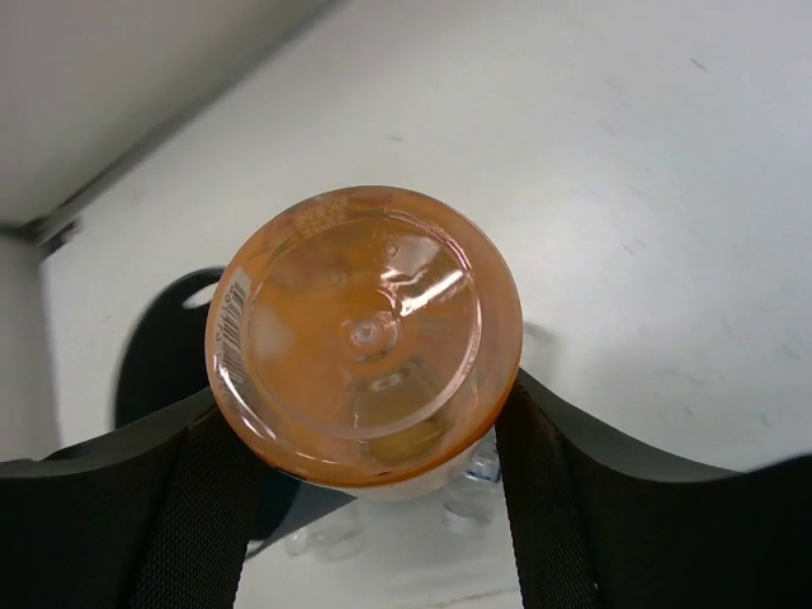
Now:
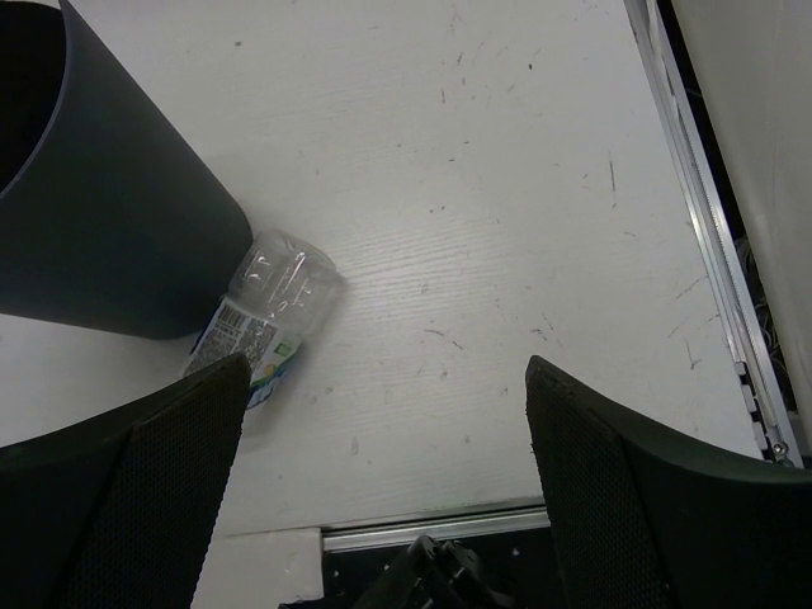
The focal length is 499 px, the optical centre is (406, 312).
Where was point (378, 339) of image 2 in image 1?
[603, 387]
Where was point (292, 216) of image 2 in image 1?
hidden
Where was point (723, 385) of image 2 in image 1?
out of view
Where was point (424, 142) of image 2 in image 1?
[595, 180]
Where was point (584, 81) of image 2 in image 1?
[764, 56]
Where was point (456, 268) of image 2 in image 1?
[666, 300]
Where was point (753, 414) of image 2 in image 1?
out of view
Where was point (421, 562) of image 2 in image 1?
moved
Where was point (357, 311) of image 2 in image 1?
[574, 364]
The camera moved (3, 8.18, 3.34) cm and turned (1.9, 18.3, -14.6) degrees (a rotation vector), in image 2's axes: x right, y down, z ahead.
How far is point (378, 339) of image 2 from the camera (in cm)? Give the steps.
In image 1: (603, 387)
Lens distortion: small
With the camera's turn undone = (603, 387) rotated by (-1.9, -18.3, 14.6) degrees = (411, 424)
Shift in y = 424 - 339 = 85 px
Pixels from centre = 424 - 312 = 112 px
Depth = (focal length × move down - pixels from centre × move ahead) / shift = (499 × 8.18 - 112 × 3.34) / 85 = (4081.82 - 374.08) / 85 = 3707.74 / 85 = 43.6 cm
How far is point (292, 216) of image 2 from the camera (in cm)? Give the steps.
In image 1: hidden, so can't triangulate
Estimated depth ≈ 46.5 cm
